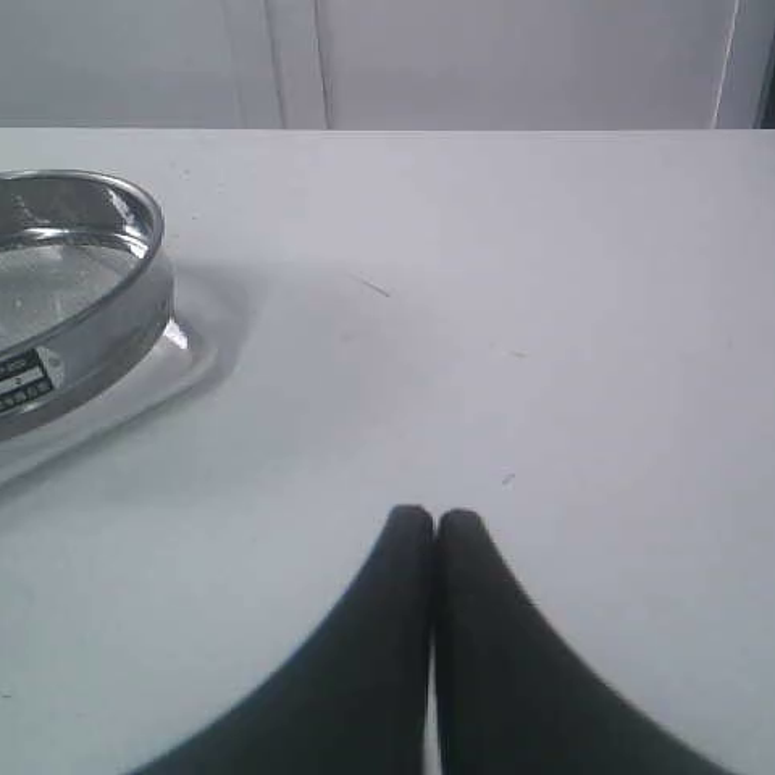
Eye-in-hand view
Q: Measured only along the gripper's pointing direction, how far away from the fingertips is the sieve seen at x=34, y=297, in inches?
A: Looking down the gripper's axis, the fingertips are behind the sieve seen at x=34, y=297 by 14.1 in.
Q: Left or right: where is the sieve seen at x=34, y=297 relative to the jaws?
A: With the gripper as reference, the sieve seen at x=34, y=297 sits to the left.
